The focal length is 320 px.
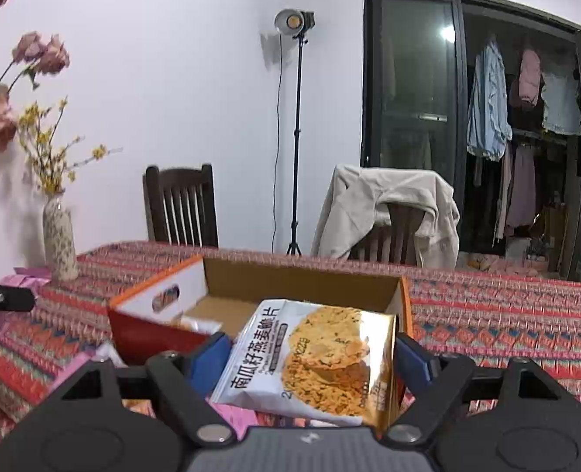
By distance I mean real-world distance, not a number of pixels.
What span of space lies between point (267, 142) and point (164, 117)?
2.926ft

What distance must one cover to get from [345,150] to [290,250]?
729 millimetres

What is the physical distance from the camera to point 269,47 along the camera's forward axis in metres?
1.83

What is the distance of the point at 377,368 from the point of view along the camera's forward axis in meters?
0.11

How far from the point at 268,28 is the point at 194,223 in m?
1.41

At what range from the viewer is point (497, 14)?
165.1 cm

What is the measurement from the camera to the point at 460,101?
5.911 ft

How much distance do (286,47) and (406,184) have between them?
4.182 feet

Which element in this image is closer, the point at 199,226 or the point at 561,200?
the point at 199,226

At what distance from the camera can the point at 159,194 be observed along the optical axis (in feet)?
3.37

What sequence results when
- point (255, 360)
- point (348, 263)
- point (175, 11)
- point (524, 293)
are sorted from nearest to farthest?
1. point (255, 360)
2. point (524, 293)
3. point (348, 263)
4. point (175, 11)

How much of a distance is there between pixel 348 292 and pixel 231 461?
0.44 m

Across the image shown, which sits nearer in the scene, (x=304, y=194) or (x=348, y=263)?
(x=348, y=263)

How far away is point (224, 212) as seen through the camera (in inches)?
60.90

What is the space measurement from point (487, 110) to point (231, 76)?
199.2 centimetres

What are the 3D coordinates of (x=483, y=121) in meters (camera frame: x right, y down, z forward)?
(1.541, -0.969, 2.193)

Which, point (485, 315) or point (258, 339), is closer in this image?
point (258, 339)

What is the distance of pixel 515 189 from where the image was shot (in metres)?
2.70

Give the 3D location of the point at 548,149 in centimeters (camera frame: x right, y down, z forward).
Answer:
(287.9, -105.9, 271.2)

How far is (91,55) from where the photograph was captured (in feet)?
2.29

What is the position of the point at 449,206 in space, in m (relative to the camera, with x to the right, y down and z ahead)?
(0.617, -0.123, 1.159)

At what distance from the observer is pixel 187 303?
49.2cm

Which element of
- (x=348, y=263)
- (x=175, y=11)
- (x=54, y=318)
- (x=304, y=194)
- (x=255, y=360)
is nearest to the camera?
(x=255, y=360)
